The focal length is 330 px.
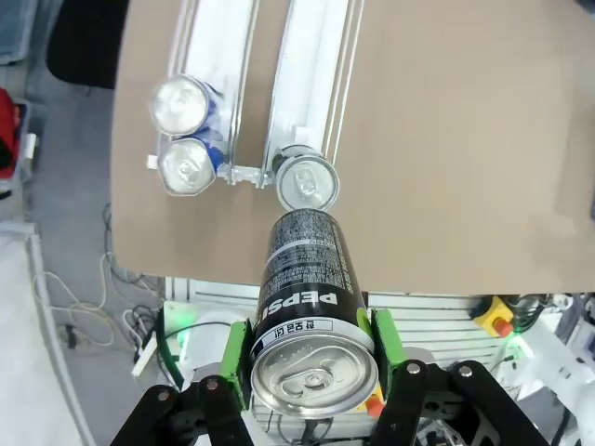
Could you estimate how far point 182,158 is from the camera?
266mm

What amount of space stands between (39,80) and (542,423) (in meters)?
4.506

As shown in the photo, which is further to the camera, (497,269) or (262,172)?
(497,269)

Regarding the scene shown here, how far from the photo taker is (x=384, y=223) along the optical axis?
46.8 cm

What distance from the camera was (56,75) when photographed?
0.712 meters

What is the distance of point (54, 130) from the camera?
3.679 ft

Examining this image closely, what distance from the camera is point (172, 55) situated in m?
0.349

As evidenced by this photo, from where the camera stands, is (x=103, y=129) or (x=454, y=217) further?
(x=103, y=129)

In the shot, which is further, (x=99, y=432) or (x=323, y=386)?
(x=99, y=432)

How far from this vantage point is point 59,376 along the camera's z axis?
1483mm

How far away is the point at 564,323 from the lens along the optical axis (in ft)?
6.418

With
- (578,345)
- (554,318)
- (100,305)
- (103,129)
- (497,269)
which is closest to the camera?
(497,269)

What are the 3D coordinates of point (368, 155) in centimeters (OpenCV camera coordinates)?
(8.5, -11.2, 42.9)

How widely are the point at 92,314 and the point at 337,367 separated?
5.592 feet

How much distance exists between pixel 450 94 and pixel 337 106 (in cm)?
16.7

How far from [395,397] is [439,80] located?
17.14 inches

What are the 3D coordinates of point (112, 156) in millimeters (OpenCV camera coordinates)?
(-251, -110, 383)

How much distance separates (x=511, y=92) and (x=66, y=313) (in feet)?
6.324

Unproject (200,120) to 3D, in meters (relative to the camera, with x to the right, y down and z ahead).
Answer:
(-0.086, -0.099, 0.256)

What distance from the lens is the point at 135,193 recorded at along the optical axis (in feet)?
1.329

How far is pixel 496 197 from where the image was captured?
0.478m

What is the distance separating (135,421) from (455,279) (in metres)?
0.529

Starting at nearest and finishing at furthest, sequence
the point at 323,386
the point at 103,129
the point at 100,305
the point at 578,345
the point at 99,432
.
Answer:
the point at 323,386, the point at 103,129, the point at 100,305, the point at 99,432, the point at 578,345
